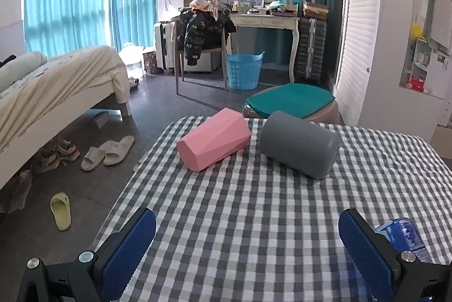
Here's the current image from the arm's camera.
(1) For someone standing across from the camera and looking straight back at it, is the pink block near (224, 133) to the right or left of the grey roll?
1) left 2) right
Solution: 2
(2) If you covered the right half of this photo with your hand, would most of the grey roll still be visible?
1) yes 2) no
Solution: 2
